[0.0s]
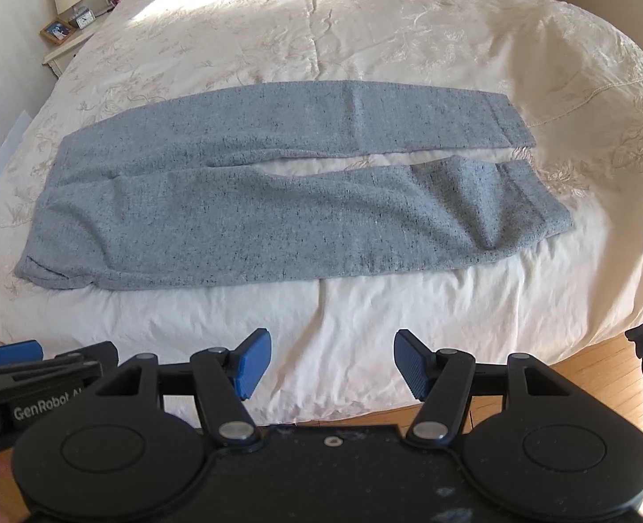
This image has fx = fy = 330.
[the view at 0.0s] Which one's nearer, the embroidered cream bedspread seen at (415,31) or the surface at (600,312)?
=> The surface at (600,312)
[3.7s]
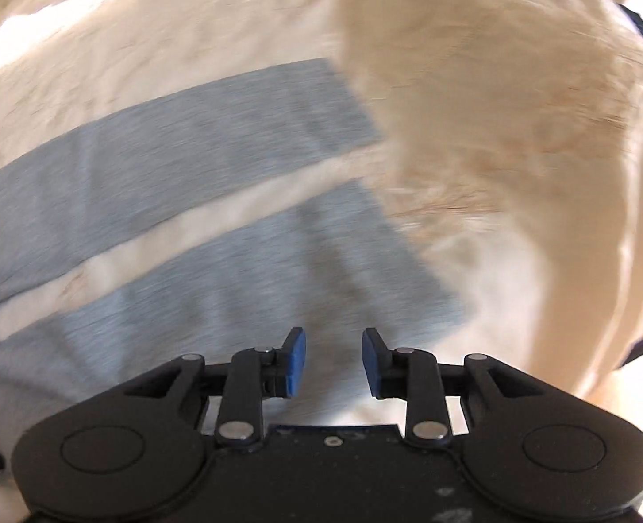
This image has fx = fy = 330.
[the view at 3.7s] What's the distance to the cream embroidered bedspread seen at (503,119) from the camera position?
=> 223 mm
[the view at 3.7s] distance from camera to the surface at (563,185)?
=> 195 mm
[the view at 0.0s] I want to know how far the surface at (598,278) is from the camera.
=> 339 mm
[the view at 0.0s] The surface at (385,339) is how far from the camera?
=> 350 mm
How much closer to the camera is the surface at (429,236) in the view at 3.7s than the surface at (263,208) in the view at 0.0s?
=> 170 mm
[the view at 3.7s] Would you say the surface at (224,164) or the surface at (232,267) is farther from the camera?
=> The surface at (224,164)
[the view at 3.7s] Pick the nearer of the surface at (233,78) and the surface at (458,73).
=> The surface at (458,73)
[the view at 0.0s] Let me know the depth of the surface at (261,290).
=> 352 mm
